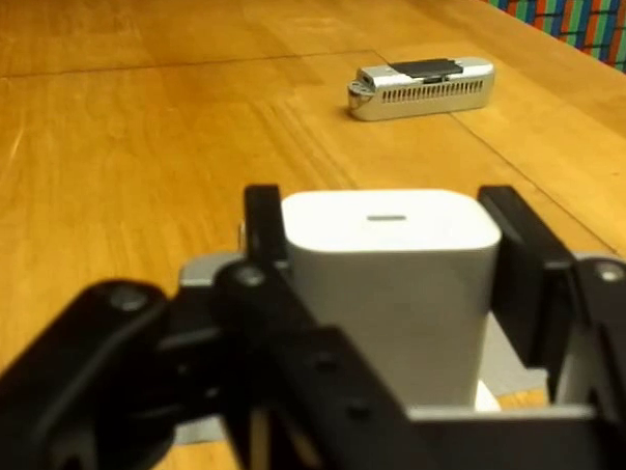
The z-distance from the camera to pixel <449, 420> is 3.8 inches.
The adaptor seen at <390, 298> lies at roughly 5.9 inches from the camera.
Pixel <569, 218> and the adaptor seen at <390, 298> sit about 8.5 inches from each other.
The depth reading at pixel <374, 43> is 21.5 inches.
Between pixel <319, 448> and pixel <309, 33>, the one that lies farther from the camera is pixel <309, 33>.
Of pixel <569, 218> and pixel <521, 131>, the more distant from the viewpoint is pixel <521, 131>.
